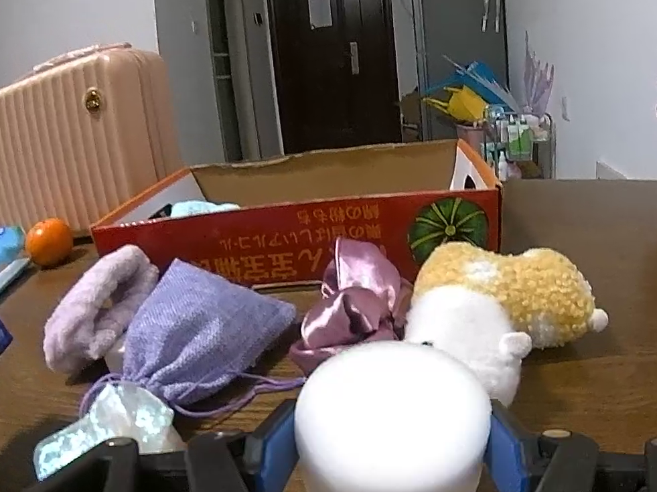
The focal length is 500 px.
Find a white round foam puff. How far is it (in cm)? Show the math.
Location: (392, 422)
Edges: (294, 423), (481, 458)
Span in the image = √((481 - 294)² + (458 - 423)²) = 190 px
True span ≈ 4.7 cm
Distance from the camera = focal length × true span / span in the image = 500 × 4.7 / 190 = 12.4 cm
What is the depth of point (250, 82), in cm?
383.3
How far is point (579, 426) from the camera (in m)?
0.225
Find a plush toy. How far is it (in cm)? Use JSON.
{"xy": [545, 297], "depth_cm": 25.6}
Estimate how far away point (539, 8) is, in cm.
190.0
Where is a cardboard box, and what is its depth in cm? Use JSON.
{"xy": [411, 198], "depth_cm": 34.6}
